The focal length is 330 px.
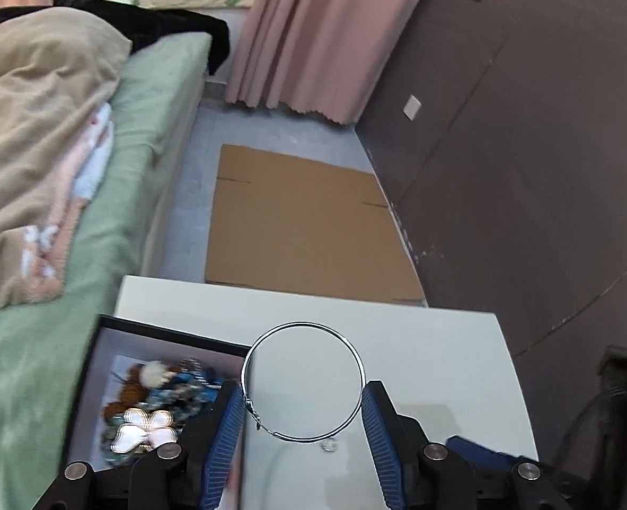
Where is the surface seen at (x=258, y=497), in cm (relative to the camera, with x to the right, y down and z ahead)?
(-3.7, 16.6, 17.8)

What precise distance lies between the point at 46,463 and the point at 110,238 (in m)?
0.224

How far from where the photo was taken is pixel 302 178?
123.4 cm

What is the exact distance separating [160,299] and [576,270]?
76.1 centimetres

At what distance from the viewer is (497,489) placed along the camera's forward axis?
5.5 cm

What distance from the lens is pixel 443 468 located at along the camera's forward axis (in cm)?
6.1

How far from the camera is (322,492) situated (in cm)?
19.3

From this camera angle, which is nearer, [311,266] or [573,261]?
[573,261]

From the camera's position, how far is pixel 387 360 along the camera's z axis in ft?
0.957

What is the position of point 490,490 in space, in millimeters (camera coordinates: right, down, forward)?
(45, 55, 55)

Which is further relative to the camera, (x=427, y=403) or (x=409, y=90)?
(x=409, y=90)

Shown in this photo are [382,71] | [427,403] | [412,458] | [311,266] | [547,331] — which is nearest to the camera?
[412,458]

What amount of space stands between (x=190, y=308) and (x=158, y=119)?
37.7 centimetres

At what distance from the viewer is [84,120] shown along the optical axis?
1.115ft

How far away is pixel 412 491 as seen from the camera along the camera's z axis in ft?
0.190

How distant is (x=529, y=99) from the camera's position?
67.9 centimetres

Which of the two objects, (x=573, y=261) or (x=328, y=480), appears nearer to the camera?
(x=328, y=480)

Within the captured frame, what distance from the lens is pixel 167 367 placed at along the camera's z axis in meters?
0.188

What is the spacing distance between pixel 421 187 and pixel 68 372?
45.69 inches

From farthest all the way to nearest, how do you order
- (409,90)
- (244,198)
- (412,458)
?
1. (409,90)
2. (244,198)
3. (412,458)

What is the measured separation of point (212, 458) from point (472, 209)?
973 millimetres

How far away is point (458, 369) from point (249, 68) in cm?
144.5

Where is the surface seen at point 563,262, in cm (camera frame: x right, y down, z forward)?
(56.2, -0.9, 57.7)
